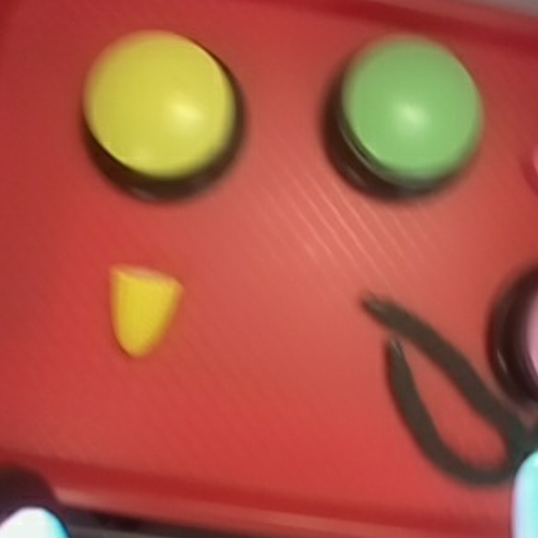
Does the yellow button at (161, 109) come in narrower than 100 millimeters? Yes.
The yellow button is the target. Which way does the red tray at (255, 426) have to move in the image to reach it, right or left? Left.
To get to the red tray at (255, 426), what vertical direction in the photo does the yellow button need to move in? Down.
